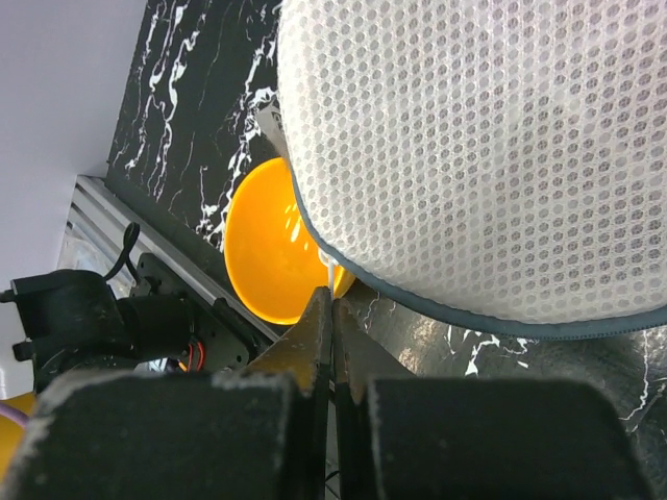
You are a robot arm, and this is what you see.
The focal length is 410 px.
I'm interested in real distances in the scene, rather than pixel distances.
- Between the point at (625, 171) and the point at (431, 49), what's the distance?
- 6.3 cm.
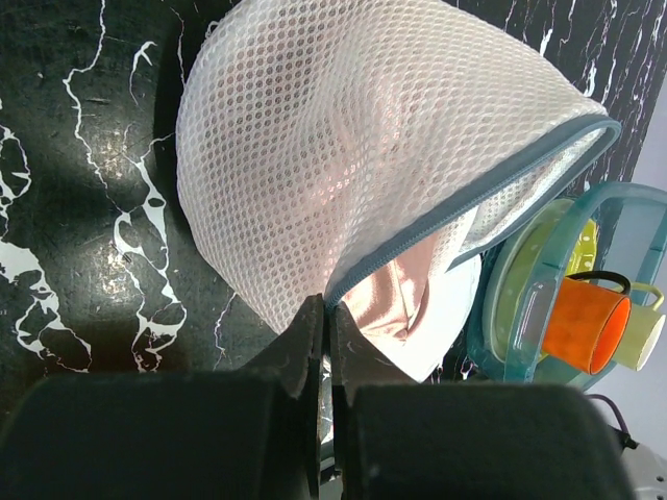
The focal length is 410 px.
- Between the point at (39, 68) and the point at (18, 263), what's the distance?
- 7.9 cm.
